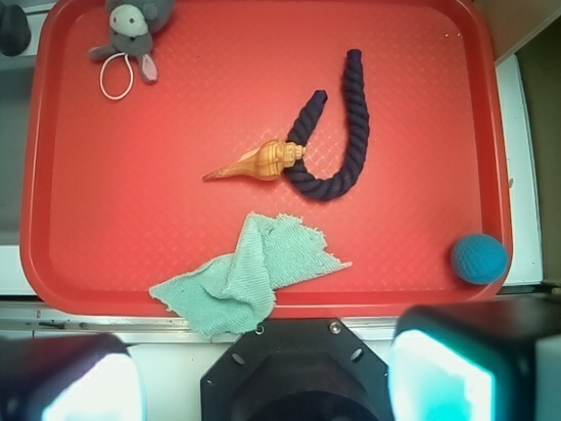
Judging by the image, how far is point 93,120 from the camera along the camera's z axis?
0.293 metres

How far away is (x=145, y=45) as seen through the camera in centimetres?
29.1

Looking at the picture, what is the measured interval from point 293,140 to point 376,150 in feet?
0.250

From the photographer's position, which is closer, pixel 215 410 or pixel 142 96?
pixel 215 410

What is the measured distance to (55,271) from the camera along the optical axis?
0.898 ft

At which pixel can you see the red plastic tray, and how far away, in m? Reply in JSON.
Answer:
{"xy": [61, 266], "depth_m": 0.276}

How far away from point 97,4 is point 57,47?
0.186ft

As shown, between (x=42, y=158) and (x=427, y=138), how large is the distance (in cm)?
34.1

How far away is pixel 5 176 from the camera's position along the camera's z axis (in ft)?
0.940

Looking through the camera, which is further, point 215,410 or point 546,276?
point 546,276

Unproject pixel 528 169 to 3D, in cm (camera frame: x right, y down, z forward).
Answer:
(23.6, -4.0, 31.2)

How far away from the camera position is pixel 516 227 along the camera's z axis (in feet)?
0.999

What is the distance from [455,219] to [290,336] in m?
0.178

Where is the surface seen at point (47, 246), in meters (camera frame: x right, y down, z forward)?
(-0.200, 0.031, 0.275)

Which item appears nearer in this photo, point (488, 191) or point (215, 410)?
point (215, 410)

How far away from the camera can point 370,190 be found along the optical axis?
11.71 inches

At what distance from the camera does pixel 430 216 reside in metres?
0.299

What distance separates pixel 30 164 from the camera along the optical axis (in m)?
0.270

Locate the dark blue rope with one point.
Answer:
(358, 133)
